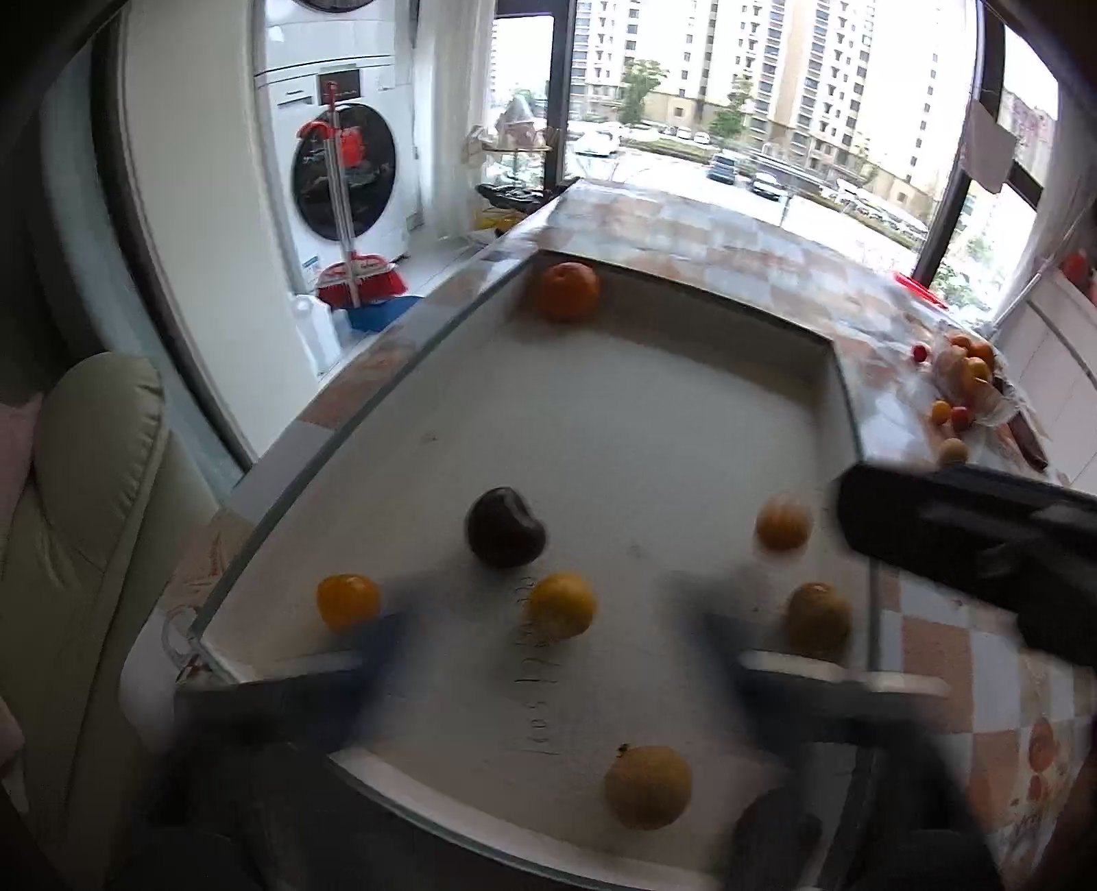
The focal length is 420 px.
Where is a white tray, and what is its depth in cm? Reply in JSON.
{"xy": [652, 425], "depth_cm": 20.3}
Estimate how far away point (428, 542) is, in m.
0.15
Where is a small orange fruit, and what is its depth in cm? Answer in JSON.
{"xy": [561, 605], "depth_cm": 10.5}
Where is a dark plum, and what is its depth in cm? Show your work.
Pixel: (504, 526)
Opposite edges: (477, 498), (527, 564)
Span in the image = √((527 − 477)² + (564 − 498)²) = 83 px
True span ≈ 2.8 cm
Depth = focal length × true span ÷ span in the image = 420 × 2.8 ÷ 83 = 14.2 cm
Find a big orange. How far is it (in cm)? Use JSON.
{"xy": [566, 292], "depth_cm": 24.1}
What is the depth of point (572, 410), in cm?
20.5
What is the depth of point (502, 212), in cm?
148.4
